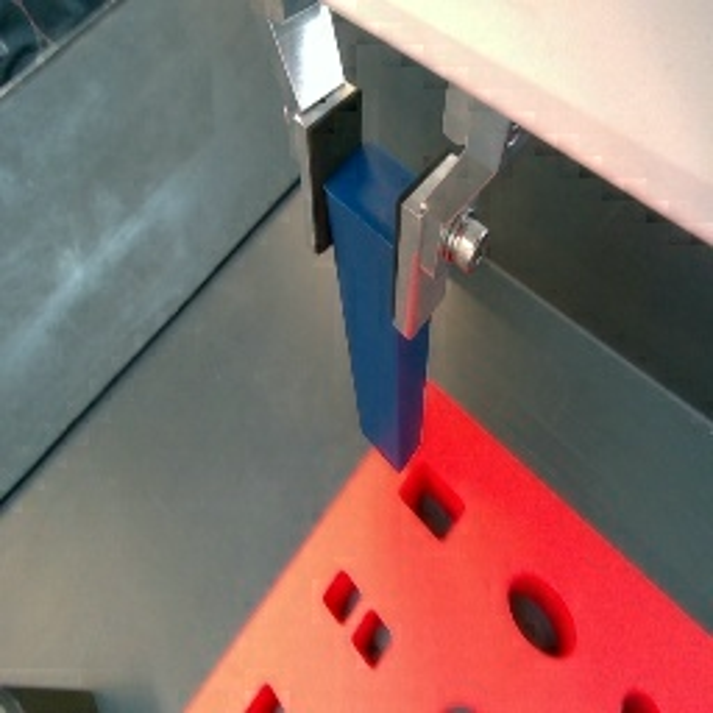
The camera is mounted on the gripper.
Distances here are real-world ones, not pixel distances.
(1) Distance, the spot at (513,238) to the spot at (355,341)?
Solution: 23.6 cm
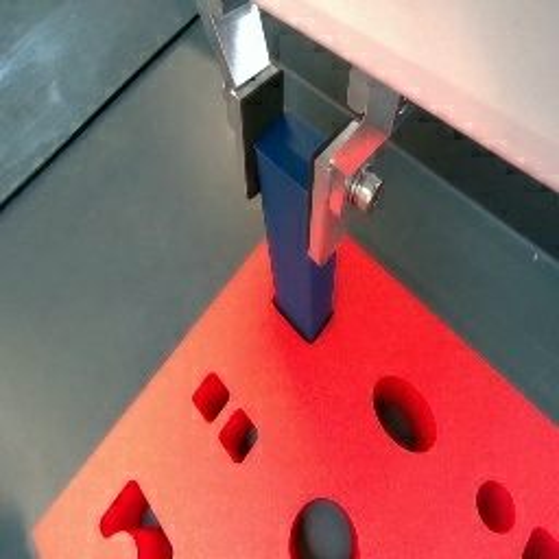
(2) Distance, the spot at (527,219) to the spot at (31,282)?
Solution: 42.3 cm
